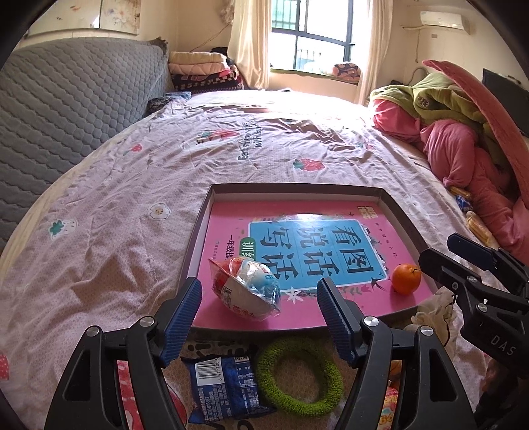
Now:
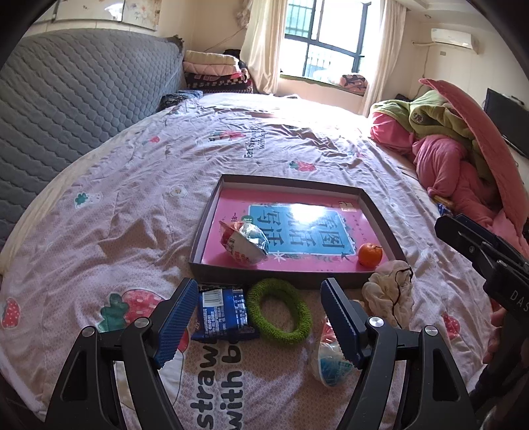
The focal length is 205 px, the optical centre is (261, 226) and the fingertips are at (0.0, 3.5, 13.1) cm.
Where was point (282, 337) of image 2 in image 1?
[306, 413]
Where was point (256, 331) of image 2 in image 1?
[271, 409]
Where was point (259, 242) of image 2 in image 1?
[265, 293]
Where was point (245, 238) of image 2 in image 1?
[245, 288]
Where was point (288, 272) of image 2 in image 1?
[308, 328]
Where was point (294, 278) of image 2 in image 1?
[318, 332]
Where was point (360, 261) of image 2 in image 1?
[395, 287]
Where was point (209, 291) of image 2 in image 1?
[204, 361]
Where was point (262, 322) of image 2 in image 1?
[278, 399]
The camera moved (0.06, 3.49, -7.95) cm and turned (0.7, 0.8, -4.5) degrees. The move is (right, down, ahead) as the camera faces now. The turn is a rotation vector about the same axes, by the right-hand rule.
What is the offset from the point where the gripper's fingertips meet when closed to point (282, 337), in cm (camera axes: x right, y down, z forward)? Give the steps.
In image 1: (306, 413)
Lens distortion: too large to triangulate
Depth by eye ~ 18.2 cm
Right of the camera ~ 2.1 cm
Down from the camera ~ 11.1 cm
From the fingertips = (right, down, depth) - fingertips = (2.1, 11.1, 18.2) - (0.0, 3.5, 13.1) = (2.1, 7.6, 5.1) cm
If I closed now, would that point be between the fingertips? no
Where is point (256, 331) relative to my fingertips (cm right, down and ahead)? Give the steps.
In image 1: (271, 409)
Lens distortion: too large to triangulate
Depth by eye ~ 18.8 cm
Right of the camera ~ -0.5 cm
Down from the camera ~ 10.7 cm
From the fingertips = (right, down, depth) - fingertips = (-0.5, 10.7, 18.8) - (0.0, 3.5, 13.1) = (-0.5, 7.2, 5.7) cm
If I closed now, would that point be between the fingertips? no
